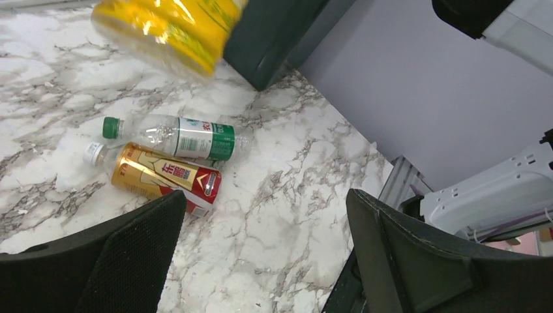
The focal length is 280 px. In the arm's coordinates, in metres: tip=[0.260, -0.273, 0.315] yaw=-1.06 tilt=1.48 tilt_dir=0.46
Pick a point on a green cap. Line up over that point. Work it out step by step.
Green cap: at (110, 130)
Spot straight below the gripper: (169, 289)
Gap right in the picture ≈ -0.128 m
Gap up in the picture ≈ 0.195 m
Picture right, in the arm's axes = (cos(yaw), sin(yaw)) = (cos(-1.06), sin(-1.06)) = (0.489, -0.872)
Picture up, in the arm's axes = (-sin(yaw), cos(yaw)) = (0.872, 0.489)
Move = gap right · picture right + gap up · picture up = -0.128 · (0.489, -0.872) + 0.195 · (0.872, 0.489) = (0.107, 0.207) m
New position = tip + move = (0.260, -0.273) + (0.107, 0.207) = (0.367, -0.066) m
Distance to move = √(0.107² + 0.207²) = 0.233 m
Already lined up (within 0.02 m)? 0.233 ≥ 0.02, so no
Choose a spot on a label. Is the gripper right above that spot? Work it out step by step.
Label: at (206, 138)
Spot straight below the gripper: (169, 289)
Gap right in the picture ≈ 0.005 m
Gap up in the picture ≈ 0.214 m
Picture right, in the arm's axes = (cos(yaw), sin(yaw)) = (cos(-1.06), sin(-1.06)) = (0.489, -0.872)
Picture up, in the arm's axes = (-sin(yaw), cos(yaw)) = (0.872, 0.489)
Move = gap right · picture right + gap up · picture up = 0.005 · (0.489, -0.872) + 0.214 · (0.872, 0.489) = (0.189, 0.100) m
New position = tip + move = (0.260, -0.273) + (0.189, 0.100) = (0.449, -0.173) m
Distance to move = √(0.189² + 0.100²) = 0.214 m
Lined up (within 0.02 m)? 0.214 ≥ 0.02, so no
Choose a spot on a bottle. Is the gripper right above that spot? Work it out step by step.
Bottle: at (149, 173)
Spot straight below the gripper: (169, 289)
Gap right in the picture ≈ -0.062 m
Gap up in the picture ≈ 0.130 m
Picture right, in the arm's axes = (cos(yaw), sin(yaw)) = (cos(-1.06), sin(-1.06)) = (0.489, -0.872)
Picture up, in the arm's axes = (-sin(yaw), cos(yaw)) = (0.872, 0.489)
Move = gap right · picture right + gap up · picture up = -0.062 · (0.489, -0.872) + 0.130 · (0.872, 0.489) = (0.083, 0.118) m
New position = tip + move = (0.260, -0.273) + (0.083, 0.118) = (0.343, -0.155) m
Distance to move = √(0.083² + 0.118²) = 0.144 m
Lined up (within 0.02 m)? 0.144 ≥ 0.02, so no
